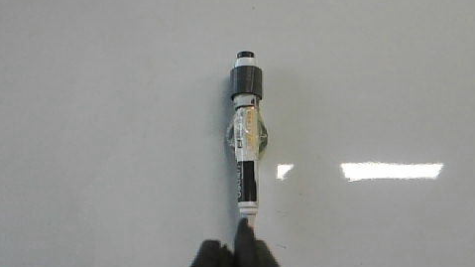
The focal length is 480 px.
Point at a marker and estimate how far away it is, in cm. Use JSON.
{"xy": [247, 140], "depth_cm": 34.4}
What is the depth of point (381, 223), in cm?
35.8
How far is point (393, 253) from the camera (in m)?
0.356
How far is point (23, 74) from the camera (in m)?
0.376
